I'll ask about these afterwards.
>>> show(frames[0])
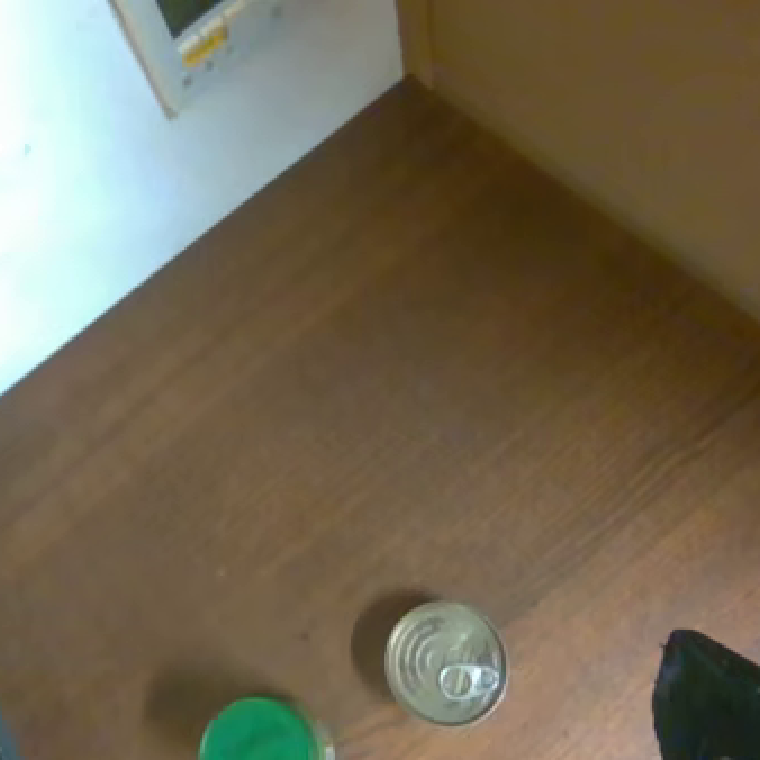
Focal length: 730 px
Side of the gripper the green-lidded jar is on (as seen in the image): left
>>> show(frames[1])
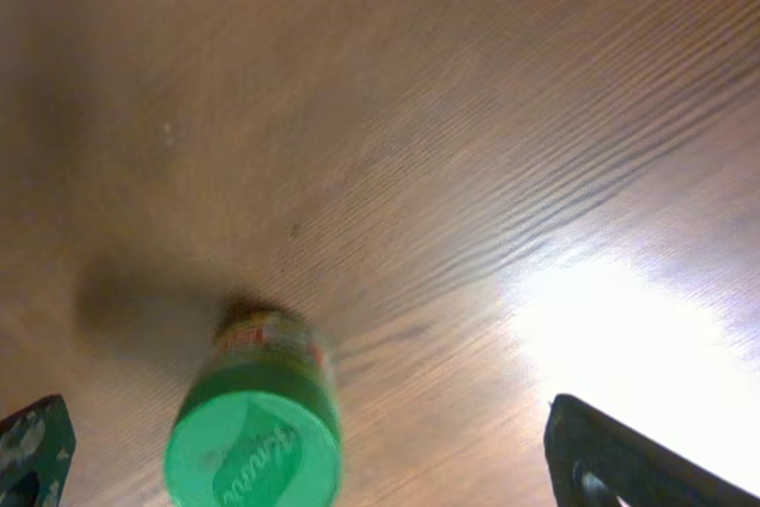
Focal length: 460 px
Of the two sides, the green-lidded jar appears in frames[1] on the left.
